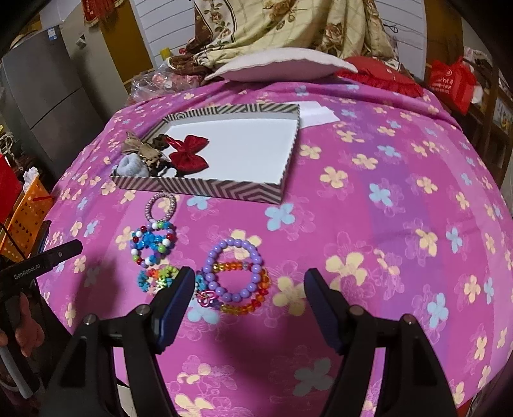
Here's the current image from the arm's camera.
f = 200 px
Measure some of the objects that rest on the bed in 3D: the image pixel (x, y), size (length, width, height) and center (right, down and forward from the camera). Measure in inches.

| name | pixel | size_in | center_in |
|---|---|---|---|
| striped box lid | [266, 192] | [12.9, 10.0, 1.2] | [-3.8, -4.9, 13.3] |
| colorful bead bracelet | [144, 237] | [2.7, 2.6, 0.6] | [-5.3, 1.7, 8.9] |

